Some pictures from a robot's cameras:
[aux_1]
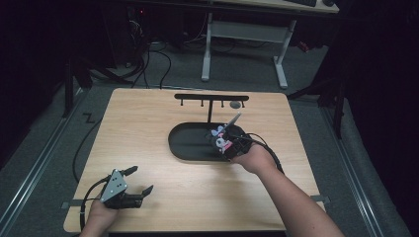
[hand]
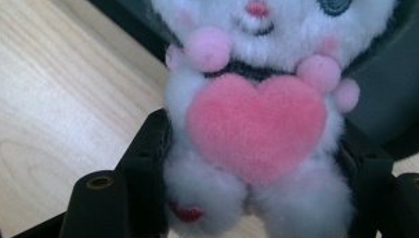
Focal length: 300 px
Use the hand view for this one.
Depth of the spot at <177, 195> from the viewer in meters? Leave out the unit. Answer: 0.076
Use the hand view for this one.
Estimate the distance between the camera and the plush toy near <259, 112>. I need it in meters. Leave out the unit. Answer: 0.067
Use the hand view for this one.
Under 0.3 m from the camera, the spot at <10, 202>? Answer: yes
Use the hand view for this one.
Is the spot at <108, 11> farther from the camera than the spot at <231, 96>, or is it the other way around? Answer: spot at <108, 11>
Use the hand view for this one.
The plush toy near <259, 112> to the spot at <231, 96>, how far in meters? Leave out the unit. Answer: 0.007
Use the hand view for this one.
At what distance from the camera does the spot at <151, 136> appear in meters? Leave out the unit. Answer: 0.084
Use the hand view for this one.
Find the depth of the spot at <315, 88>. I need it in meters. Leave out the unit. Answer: 0.068
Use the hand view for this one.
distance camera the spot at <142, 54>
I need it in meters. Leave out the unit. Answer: 0.167
